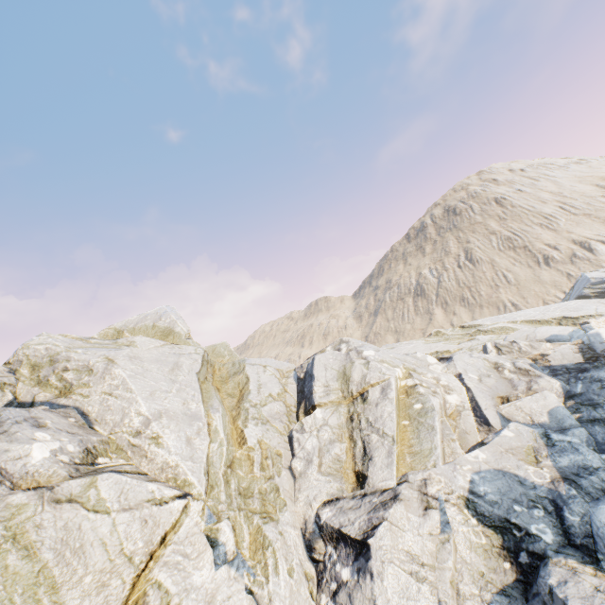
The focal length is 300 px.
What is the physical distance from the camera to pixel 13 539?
6.62 meters

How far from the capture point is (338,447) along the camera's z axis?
1143 cm

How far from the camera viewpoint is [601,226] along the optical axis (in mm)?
56594

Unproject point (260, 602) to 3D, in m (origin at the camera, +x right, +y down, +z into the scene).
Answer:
(-1.05, 7.52, 7.58)

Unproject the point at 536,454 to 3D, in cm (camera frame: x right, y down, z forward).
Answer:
(737, 478, 952)

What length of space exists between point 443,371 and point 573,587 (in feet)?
30.1

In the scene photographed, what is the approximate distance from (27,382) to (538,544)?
660 inches

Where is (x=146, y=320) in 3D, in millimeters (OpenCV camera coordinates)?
(-8134, 958, 15727)

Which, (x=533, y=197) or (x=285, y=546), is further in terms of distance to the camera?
(x=533, y=197)

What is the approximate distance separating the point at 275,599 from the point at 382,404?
6.71 meters

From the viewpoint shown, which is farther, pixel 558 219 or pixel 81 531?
pixel 558 219

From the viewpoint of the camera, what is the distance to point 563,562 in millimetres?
6738

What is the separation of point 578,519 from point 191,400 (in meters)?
12.0

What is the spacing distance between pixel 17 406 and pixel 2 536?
564 centimetres

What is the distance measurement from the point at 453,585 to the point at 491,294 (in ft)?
207

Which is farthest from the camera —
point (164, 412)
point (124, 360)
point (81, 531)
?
point (124, 360)

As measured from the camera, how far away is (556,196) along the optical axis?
230 ft

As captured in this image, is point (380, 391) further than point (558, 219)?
No

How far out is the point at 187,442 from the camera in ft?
32.3

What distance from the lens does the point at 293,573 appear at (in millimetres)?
8250

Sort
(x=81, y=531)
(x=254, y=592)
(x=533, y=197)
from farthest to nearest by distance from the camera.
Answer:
1. (x=533, y=197)
2. (x=254, y=592)
3. (x=81, y=531)

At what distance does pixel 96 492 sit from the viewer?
25.6 feet

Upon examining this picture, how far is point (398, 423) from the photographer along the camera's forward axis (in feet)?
37.6
